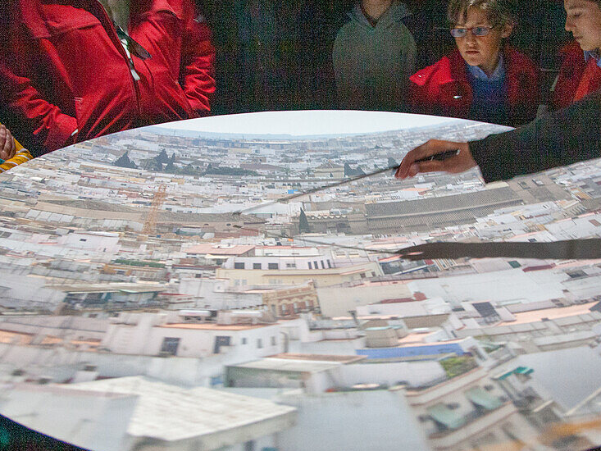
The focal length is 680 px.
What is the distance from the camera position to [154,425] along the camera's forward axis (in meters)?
0.81

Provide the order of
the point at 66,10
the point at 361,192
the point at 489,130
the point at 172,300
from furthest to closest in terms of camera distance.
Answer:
the point at 66,10, the point at 489,130, the point at 361,192, the point at 172,300

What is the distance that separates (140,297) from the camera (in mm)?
1242

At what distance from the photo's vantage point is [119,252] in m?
1.46

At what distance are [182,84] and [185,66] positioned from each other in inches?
3.3

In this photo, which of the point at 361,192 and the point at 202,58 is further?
the point at 202,58

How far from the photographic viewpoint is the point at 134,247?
149 cm

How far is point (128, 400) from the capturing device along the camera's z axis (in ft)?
2.85

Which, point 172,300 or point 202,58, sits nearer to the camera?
point 172,300

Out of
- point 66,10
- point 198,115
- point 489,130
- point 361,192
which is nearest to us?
point 361,192

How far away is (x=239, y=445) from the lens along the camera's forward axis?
30.3 inches

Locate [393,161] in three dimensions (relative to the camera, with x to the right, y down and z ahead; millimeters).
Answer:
(283, -196, 2051)

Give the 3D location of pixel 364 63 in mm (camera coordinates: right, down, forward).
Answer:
(310, -782, 3266)

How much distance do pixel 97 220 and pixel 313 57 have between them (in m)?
1.91

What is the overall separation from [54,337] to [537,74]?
236 centimetres

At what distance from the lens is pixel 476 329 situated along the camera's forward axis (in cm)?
107

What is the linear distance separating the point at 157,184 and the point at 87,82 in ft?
3.70

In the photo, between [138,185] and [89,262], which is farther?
[138,185]

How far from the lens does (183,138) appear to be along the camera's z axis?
2.26 meters

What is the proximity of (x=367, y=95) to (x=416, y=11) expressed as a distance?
1.48ft

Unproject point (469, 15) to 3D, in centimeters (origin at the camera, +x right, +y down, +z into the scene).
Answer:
(70, -88, 280)

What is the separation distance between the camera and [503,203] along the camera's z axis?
1704 millimetres

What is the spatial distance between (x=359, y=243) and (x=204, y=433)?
81 centimetres
